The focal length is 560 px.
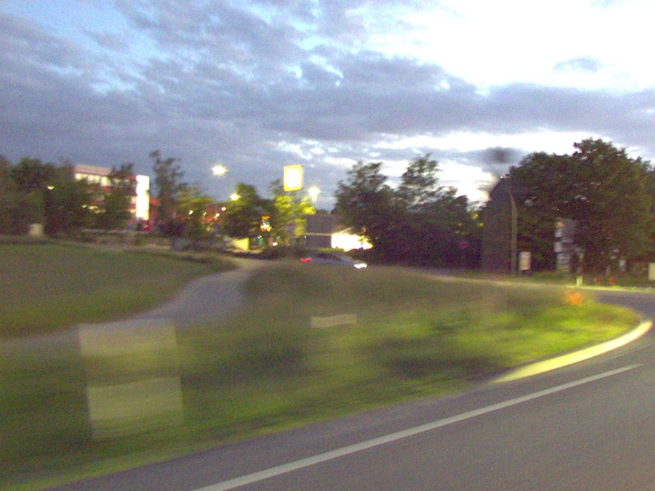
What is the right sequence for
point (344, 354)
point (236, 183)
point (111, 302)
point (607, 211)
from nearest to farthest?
point (344, 354), point (111, 302), point (607, 211), point (236, 183)

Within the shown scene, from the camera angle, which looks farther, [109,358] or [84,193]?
[84,193]

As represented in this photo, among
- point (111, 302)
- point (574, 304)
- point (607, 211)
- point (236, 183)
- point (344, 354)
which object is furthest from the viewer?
point (236, 183)

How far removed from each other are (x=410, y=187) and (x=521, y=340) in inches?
2286

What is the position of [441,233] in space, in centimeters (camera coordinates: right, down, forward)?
(1355, -136, 6600)

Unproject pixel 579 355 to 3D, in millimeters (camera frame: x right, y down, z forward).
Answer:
(4039, 1707, 8780)

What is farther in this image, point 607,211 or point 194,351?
point 607,211

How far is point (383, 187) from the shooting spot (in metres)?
62.7

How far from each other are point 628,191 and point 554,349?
49.5 metres

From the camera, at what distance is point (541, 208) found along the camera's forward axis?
49.3 meters

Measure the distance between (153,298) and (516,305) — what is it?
1171cm

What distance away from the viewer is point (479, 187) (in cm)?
958

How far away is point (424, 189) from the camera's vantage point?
2693 inches

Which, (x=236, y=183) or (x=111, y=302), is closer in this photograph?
(x=111, y=302)

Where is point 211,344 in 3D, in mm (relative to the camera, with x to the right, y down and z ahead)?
(-1628, 1351, 7937)

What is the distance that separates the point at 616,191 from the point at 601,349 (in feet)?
149

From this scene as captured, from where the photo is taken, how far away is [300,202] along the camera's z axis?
75032 millimetres

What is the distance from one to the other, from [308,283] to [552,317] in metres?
13.1

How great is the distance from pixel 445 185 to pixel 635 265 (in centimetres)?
2245

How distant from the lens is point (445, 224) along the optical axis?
63387 millimetres

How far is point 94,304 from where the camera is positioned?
15306mm

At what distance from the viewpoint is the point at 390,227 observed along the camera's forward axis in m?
61.8

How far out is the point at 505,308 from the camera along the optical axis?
14.4m
